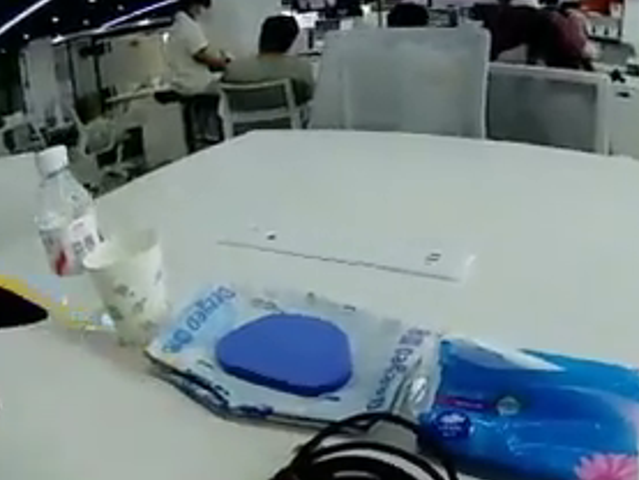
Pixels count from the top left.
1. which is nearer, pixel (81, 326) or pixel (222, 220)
Pretty sure it's pixel (81, 326).
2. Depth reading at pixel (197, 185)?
The camera is 35.0 inches from pixel (197, 185).
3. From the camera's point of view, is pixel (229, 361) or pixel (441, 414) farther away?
Pixel (229, 361) is more distant.
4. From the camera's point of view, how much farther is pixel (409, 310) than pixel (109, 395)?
Just about 2.4 inches.
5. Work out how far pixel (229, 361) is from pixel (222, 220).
My estimate is 13.9 inches.
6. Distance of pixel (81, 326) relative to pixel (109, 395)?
5.3 inches
